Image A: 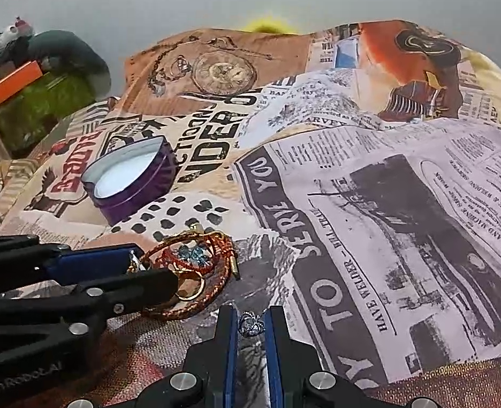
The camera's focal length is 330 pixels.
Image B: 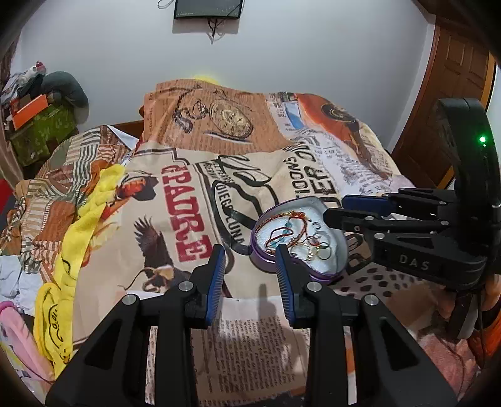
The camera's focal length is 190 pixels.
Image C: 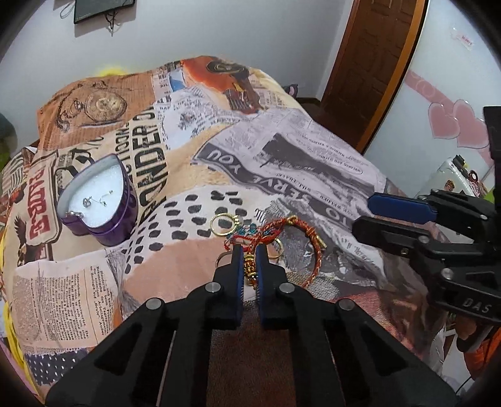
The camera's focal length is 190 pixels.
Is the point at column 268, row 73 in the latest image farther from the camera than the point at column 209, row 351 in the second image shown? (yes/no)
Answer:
Yes
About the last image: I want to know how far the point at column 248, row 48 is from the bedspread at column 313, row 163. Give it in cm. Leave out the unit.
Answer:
148.4
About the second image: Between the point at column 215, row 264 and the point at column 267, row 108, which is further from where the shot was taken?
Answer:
point at column 267, row 108
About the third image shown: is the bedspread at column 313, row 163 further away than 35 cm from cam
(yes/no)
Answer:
No
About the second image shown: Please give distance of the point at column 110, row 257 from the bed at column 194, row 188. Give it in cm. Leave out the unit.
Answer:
13.2
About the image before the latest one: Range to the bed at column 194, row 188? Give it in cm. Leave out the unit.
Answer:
22.8
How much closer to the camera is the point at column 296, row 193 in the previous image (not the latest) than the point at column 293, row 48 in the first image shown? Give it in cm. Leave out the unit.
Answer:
46.5
